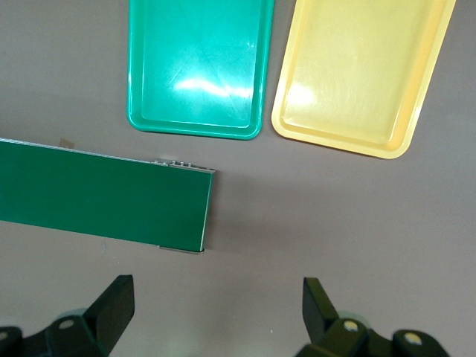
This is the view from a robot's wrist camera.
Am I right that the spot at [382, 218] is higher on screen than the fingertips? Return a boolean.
True.

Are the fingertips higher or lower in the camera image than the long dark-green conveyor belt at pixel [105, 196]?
Lower.

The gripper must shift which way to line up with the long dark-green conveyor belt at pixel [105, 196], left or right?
Left.

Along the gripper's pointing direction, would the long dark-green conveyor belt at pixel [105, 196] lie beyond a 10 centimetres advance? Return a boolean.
True

